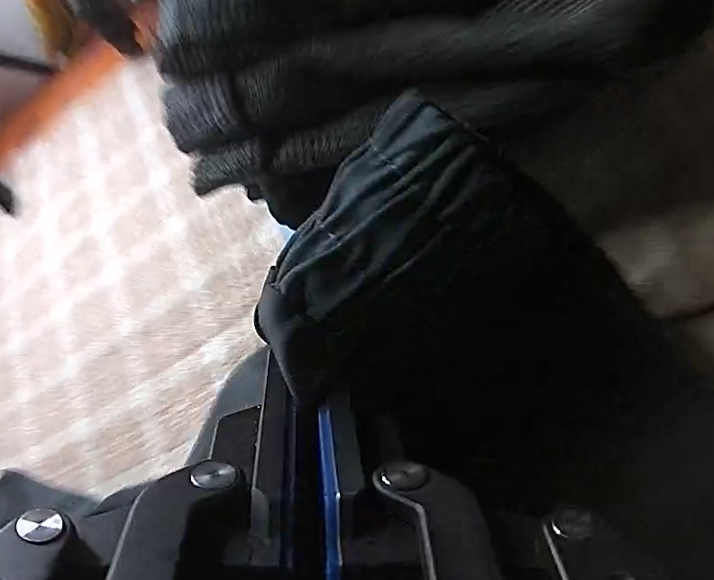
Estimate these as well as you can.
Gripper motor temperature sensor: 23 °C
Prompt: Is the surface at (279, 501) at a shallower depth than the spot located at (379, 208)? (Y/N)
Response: Y.

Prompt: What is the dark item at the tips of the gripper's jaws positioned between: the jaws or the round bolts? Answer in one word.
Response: Jaws

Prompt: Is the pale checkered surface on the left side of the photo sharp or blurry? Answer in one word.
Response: Blurry

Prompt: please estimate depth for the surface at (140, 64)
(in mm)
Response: 354

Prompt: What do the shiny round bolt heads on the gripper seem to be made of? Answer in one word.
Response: Metal

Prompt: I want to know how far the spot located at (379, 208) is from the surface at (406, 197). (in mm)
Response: 5

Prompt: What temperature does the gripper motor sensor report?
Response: The gripper motor sensor reports 23 °C.

